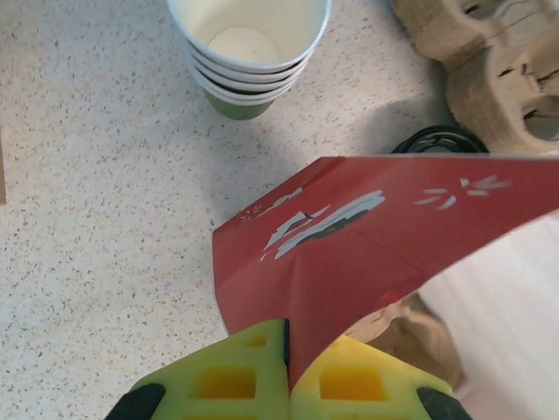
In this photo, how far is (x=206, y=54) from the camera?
203 millimetres

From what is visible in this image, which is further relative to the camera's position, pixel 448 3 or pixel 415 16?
pixel 415 16

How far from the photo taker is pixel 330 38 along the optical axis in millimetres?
388

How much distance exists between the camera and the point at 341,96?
387mm

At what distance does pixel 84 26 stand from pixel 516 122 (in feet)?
1.26

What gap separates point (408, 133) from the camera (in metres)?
0.40

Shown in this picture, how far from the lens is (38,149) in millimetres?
349

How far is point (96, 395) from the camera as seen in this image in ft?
1.15

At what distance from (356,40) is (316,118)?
92 millimetres

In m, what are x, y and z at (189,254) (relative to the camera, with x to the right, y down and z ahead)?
(-0.083, 0.041, 0.364)

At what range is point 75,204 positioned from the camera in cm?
35.2

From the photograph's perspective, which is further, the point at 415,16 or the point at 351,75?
the point at 351,75

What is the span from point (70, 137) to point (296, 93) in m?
0.21

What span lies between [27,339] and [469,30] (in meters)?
0.45

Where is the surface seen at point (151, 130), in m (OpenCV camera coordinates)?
(-0.118, -0.073, 0.363)

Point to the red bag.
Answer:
[365,249]

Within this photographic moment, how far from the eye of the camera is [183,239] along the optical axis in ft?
1.19

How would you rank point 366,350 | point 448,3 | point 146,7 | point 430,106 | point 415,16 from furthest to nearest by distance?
point 430,106 > point 146,7 > point 415,16 > point 448,3 > point 366,350
